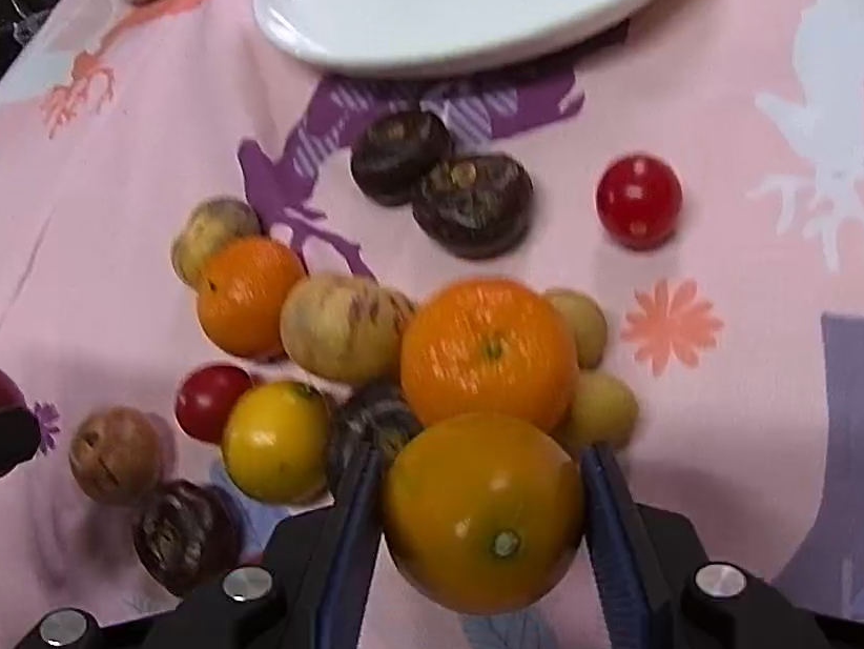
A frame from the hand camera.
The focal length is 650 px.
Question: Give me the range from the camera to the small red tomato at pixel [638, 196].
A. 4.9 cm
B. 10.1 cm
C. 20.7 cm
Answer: C

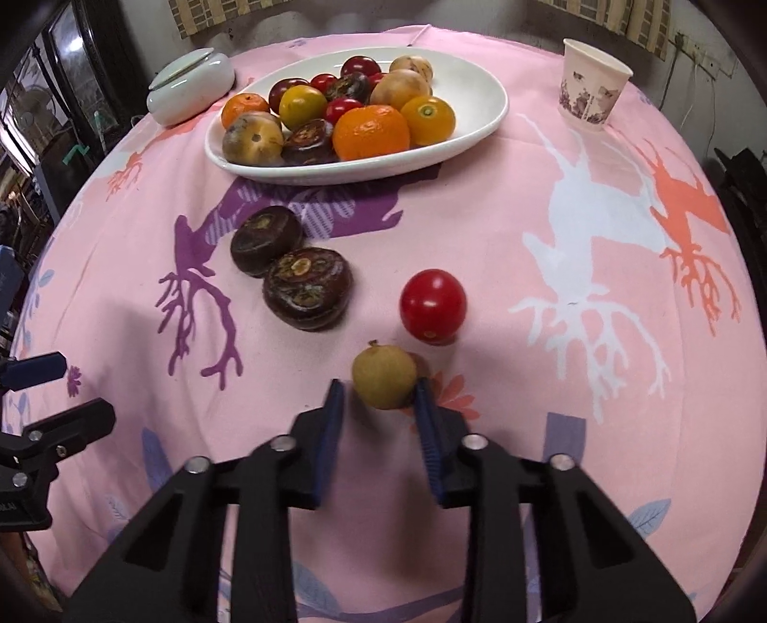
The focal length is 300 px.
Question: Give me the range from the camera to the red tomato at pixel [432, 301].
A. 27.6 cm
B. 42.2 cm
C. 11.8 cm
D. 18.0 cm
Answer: C

